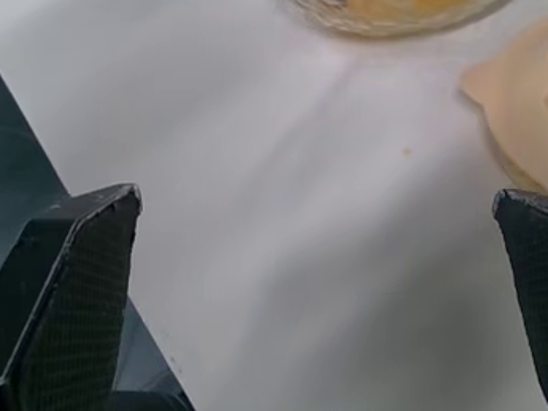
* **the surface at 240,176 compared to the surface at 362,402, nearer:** surface at 362,402
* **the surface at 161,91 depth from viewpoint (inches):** 14.7
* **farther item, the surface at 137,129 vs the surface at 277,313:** surface at 137,129
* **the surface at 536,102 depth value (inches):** 11.1
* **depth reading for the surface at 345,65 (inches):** 13.8
